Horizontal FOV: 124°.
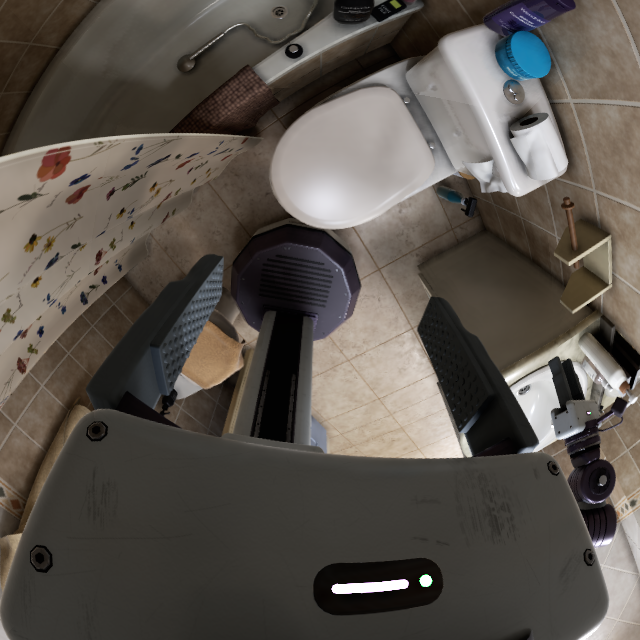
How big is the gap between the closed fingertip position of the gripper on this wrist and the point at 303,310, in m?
1.054

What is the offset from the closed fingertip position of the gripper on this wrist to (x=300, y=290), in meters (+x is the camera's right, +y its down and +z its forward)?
(-0.079, -0.102, 1.002)

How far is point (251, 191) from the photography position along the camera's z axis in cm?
116.4

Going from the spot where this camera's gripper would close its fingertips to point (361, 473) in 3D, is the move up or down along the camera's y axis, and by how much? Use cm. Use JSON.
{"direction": "down", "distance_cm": 3.8}

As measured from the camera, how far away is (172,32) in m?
0.659

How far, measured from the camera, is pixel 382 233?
1268 mm

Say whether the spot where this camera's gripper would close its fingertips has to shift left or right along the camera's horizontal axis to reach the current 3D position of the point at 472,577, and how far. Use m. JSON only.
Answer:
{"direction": "right", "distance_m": 0.020}

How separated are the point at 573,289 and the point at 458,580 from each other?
803mm

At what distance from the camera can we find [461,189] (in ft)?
3.729

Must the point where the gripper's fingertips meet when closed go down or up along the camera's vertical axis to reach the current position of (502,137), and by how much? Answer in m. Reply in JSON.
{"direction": "up", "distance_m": 0.334}

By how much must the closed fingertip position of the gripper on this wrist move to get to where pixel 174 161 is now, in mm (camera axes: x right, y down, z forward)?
(-313, -324, 370)

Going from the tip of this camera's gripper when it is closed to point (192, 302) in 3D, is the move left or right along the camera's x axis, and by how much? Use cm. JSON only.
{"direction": "left", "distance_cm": 4.9}

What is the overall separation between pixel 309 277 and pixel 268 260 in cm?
16.8

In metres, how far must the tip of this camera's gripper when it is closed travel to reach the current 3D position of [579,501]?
0.511

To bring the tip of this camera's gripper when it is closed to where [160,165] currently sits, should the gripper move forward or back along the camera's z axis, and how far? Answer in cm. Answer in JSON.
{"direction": "forward", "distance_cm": 33.2}

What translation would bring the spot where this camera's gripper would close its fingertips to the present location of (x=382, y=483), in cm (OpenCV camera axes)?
(0.7, 3.9, -10.2)

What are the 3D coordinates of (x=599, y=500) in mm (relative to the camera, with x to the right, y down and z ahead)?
(407, 263, 234)

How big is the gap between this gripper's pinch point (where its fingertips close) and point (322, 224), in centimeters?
72.9

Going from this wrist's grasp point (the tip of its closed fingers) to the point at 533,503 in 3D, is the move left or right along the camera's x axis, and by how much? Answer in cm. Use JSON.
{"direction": "right", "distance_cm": 3.9}

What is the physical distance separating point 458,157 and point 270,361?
820 millimetres
